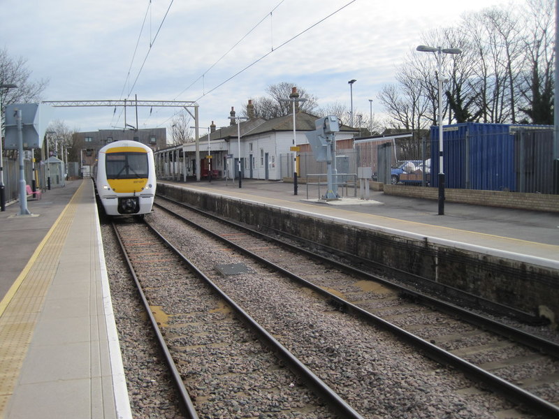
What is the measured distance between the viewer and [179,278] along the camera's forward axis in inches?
394

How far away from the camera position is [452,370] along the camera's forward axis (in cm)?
534

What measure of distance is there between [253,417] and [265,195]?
878 inches

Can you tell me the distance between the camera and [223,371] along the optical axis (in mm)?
5441

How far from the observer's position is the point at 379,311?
7.67 meters

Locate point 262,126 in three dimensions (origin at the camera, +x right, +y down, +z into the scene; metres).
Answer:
(-1.64, -7.98, 50.00)

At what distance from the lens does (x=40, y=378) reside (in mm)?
4359

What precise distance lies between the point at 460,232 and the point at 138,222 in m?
13.0

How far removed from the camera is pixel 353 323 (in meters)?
7.02

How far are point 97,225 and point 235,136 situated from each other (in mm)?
36579

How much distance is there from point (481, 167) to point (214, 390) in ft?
53.6

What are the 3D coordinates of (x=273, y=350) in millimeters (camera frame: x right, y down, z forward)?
(-68, 1612, 5961)

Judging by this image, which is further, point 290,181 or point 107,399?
point 290,181

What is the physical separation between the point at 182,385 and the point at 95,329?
4.38 ft

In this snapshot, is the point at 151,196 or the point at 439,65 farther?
the point at 151,196

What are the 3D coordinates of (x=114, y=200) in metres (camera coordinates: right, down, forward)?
(-5.93, -0.34, 18.80)

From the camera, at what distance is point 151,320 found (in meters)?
7.05

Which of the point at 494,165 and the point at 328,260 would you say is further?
the point at 494,165

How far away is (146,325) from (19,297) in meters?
1.80

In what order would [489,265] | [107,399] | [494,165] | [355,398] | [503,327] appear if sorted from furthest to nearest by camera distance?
[494,165] > [489,265] > [503,327] > [355,398] > [107,399]

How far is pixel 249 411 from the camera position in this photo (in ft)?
14.8

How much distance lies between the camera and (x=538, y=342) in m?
5.92

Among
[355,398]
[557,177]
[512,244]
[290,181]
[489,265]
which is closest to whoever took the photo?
[355,398]
